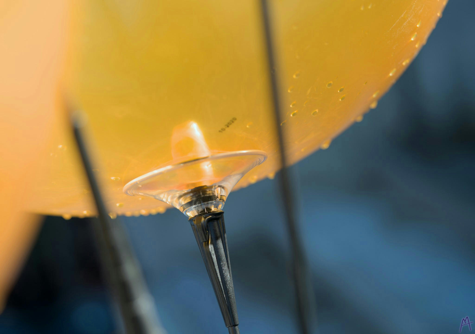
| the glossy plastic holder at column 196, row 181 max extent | 50 millimeters |
